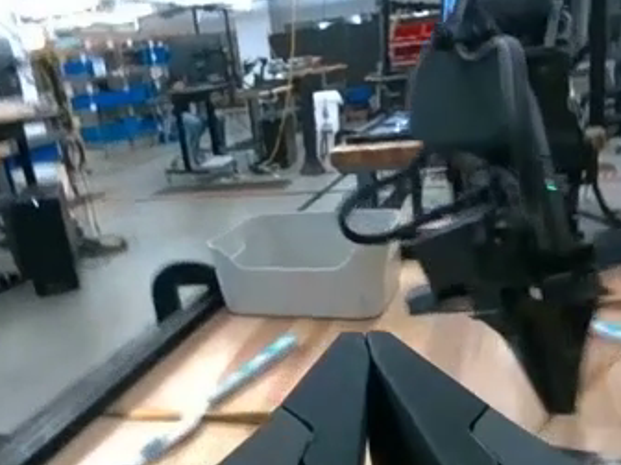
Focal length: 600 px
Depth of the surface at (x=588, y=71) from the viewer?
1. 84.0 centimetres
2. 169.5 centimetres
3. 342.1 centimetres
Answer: 2
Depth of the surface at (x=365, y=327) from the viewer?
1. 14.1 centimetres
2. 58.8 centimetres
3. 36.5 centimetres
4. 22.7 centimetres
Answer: 2
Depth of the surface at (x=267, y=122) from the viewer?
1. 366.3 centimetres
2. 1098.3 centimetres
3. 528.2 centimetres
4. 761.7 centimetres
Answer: 3
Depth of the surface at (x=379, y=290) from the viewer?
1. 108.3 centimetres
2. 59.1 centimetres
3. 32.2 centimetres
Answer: 2
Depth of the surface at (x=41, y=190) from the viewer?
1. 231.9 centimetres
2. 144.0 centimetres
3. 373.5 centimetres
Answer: 3
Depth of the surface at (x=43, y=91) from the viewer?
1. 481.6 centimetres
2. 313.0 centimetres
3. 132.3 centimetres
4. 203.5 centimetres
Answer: 1
